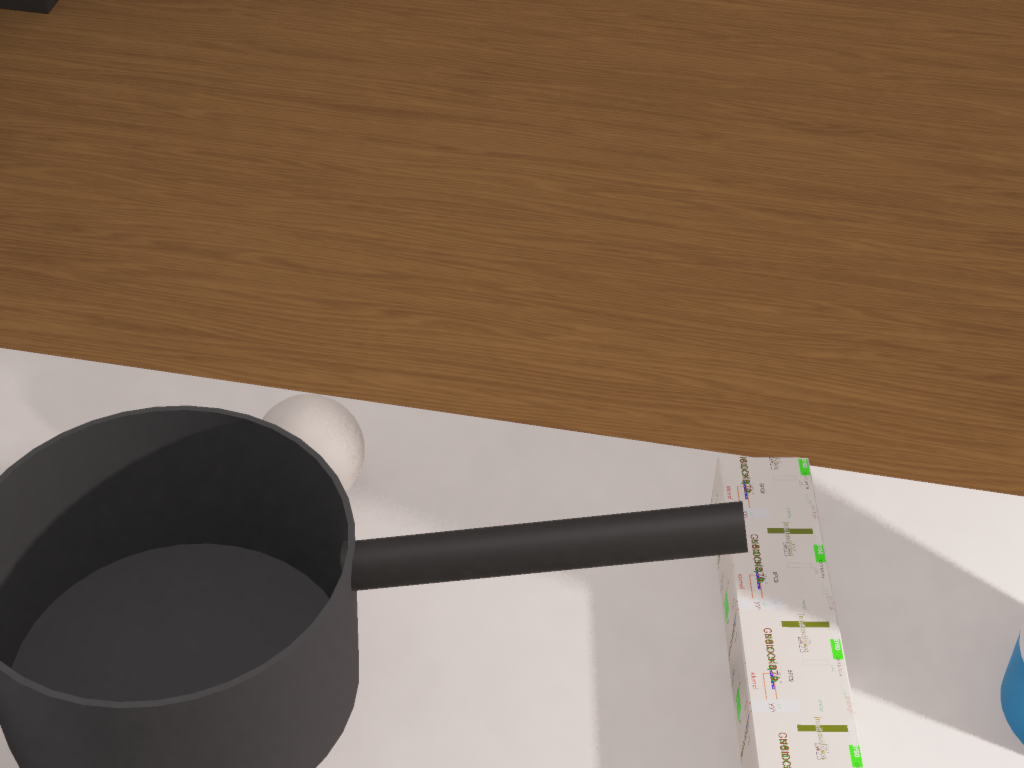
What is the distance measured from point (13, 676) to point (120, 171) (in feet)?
5.568

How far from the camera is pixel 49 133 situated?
233.5cm

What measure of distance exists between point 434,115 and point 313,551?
65.03 inches

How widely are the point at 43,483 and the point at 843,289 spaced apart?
4.943 ft

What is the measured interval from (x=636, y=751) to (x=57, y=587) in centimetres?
28.8

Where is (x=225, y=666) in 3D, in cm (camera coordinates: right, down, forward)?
(-13.4, 13.2, 77.8)

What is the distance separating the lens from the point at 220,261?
213.7cm

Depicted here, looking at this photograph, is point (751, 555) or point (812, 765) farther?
point (751, 555)

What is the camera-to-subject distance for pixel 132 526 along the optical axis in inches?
32.04

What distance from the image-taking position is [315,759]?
739 millimetres

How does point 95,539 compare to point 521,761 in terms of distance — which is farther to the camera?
point 95,539

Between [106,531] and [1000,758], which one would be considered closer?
[1000,758]

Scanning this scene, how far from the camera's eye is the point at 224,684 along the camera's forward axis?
66.0 centimetres

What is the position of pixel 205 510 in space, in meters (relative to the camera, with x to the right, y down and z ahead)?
(-0.150, 0.062, 0.816)

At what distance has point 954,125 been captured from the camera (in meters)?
2.388

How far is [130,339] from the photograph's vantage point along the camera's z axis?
2026 millimetres

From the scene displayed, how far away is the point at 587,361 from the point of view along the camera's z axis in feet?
6.599
